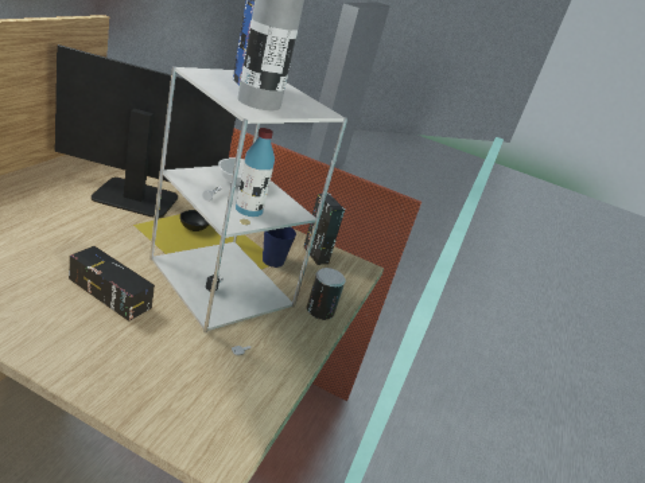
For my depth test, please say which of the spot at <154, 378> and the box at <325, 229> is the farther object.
box at <325, 229>
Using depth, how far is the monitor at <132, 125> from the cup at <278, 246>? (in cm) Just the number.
53
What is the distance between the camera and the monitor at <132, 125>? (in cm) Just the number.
148
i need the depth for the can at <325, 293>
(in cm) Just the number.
131
